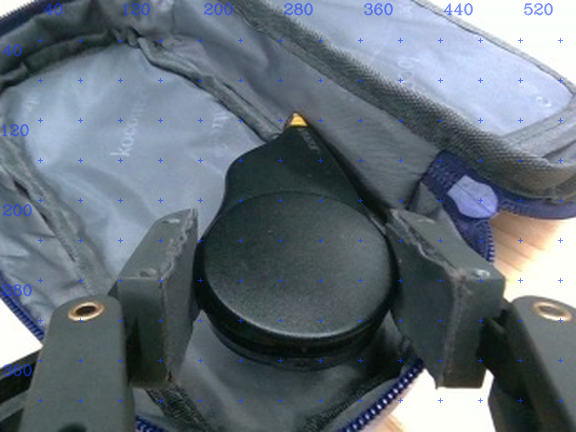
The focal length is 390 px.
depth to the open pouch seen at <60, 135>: 7 inches
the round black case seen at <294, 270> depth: 3 inches
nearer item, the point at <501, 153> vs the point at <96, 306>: the point at <96, 306>
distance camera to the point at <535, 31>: 8 inches
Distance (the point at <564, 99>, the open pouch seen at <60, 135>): 8 inches
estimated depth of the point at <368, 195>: 5 inches
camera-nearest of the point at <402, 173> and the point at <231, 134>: the point at <402, 173>
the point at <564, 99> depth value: 6 inches
